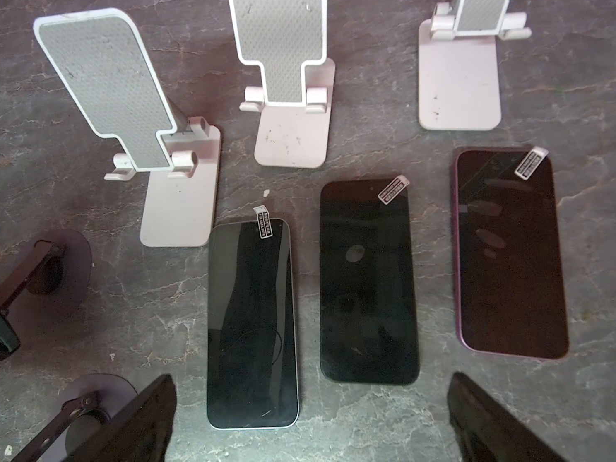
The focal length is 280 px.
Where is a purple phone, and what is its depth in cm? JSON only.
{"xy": [510, 253], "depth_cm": 20.8}
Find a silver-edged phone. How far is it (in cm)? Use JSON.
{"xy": [252, 323], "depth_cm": 21.8}
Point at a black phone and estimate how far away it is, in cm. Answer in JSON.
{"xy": [368, 283], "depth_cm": 21.6}
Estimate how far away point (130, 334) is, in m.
0.24
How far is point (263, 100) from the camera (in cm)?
22.4
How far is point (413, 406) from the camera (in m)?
0.20
